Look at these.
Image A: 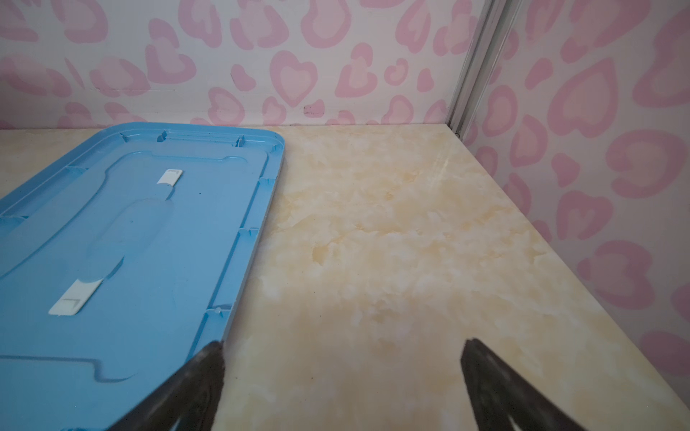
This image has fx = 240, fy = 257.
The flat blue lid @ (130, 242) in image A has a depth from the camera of 21.7cm.
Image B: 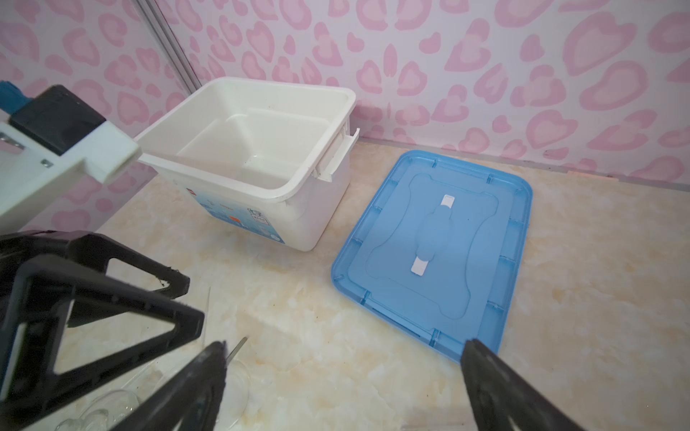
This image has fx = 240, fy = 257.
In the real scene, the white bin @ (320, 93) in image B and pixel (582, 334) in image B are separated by 48.8cm, point to point.
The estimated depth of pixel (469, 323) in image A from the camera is 19.2cm.
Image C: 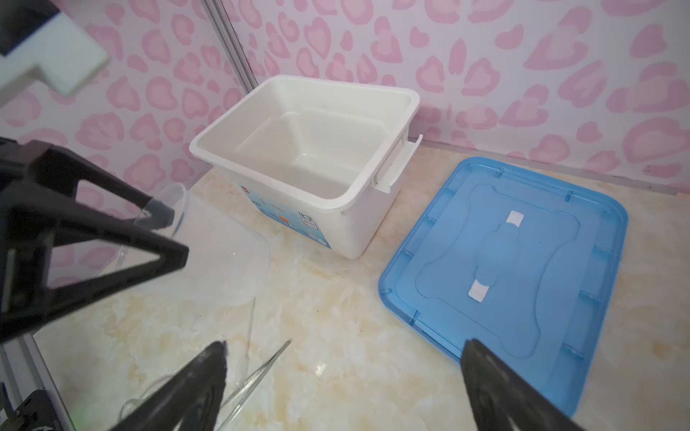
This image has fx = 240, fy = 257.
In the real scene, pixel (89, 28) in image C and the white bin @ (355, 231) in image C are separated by 63.9cm, point to point.
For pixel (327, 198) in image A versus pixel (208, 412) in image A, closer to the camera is pixel (208, 412) in image A.
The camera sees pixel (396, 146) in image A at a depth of 36.5cm.
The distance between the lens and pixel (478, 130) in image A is 42.6cm.
